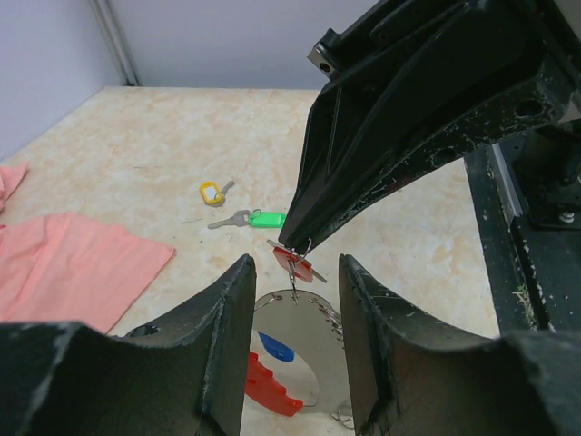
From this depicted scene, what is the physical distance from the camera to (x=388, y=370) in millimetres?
69

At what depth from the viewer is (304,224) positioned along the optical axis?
0.528ft

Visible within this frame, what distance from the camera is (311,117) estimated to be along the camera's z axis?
182 millimetres

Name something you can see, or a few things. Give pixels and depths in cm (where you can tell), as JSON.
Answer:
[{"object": "green key", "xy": [268, 219], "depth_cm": 41.8}, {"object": "red key", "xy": [296, 262], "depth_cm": 17.1}, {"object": "pale yellow key", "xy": [211, 193], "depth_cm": 46.0}, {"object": "blue key", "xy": [275, 346]}]

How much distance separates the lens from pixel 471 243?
0.375 meters

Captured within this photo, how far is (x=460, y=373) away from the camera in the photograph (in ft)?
0.148

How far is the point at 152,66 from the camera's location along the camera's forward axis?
2.577 feet

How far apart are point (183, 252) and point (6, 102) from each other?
1.454 feet

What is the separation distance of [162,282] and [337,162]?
27.6 cm

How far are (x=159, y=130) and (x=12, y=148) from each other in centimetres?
24.0

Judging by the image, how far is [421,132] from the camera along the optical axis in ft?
0.452

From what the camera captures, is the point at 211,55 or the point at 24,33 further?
the point at 211,55

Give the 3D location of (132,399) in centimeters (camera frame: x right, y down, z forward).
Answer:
(-2.3, 2.6, 5.0)

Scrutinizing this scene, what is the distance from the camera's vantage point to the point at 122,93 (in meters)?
0.726

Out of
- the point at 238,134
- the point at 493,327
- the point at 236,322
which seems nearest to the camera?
the point at 236,322

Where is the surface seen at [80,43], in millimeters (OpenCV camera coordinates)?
(-420, -343, 686)

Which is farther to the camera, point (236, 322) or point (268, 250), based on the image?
point (268, 250)

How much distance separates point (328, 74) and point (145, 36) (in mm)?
721
